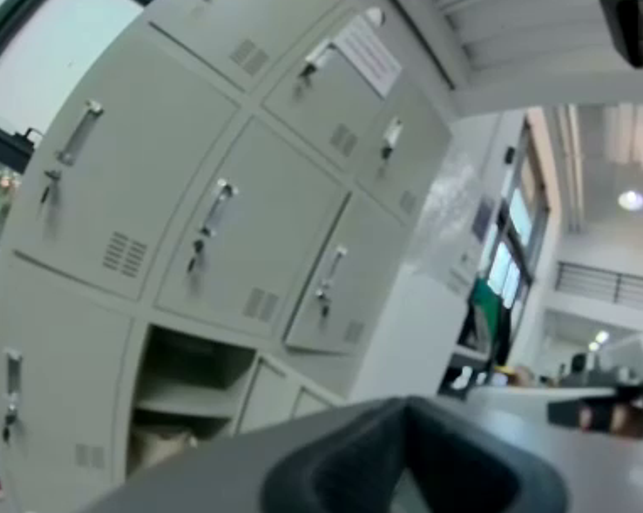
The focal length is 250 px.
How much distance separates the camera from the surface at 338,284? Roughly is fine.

66 centimetres

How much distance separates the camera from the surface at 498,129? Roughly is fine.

182 centimetres

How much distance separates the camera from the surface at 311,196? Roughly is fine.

60 centimetres

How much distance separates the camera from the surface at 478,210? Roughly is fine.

178 centimetres

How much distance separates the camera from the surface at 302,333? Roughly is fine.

62 centimetres

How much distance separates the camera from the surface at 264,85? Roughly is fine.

50 centimetres

